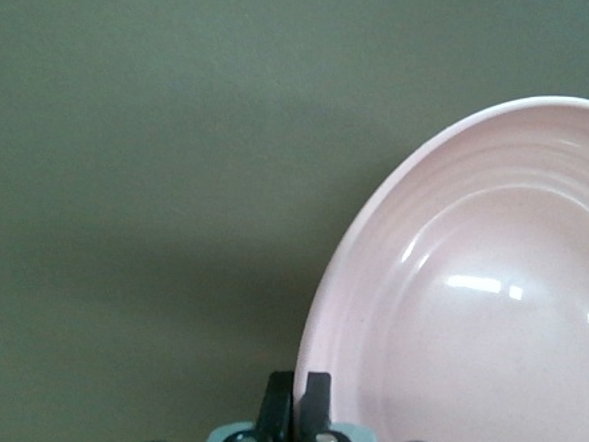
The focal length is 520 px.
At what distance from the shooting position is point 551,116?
16.7 cm

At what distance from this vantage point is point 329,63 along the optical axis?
26.1cm

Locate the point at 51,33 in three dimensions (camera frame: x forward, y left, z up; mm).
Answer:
(251, 116, 90)

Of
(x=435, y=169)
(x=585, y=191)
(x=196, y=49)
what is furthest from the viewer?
(x=196, y=49)

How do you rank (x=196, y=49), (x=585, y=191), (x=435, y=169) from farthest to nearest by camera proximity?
1. (x=196, y=49)
2. (x=585, y=191)
3. (x=435, y=169)

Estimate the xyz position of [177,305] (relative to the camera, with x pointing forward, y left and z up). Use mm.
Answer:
(270, 60, -43)

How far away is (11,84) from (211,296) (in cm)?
14.1

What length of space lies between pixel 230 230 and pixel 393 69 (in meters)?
0.12

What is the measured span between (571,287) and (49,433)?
0.848ft

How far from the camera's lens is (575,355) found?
194mm

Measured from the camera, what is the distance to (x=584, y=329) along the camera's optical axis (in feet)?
0.64

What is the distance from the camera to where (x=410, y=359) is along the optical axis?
178 mm

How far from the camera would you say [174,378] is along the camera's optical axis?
10.77 inches

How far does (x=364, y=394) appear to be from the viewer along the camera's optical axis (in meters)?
0.17

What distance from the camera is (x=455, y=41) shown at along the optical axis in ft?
0.87

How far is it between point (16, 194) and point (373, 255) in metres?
0.19

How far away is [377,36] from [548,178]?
4.84 inches

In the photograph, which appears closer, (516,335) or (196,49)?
(516,335)

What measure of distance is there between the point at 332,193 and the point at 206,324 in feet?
0.31

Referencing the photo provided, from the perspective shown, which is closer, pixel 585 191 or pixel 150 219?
pixel 585 191

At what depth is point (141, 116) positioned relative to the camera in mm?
258

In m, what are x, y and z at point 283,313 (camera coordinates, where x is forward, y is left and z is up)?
(0.274, 0.006, -0.049)

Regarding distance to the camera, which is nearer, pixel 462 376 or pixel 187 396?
pixel 462 376
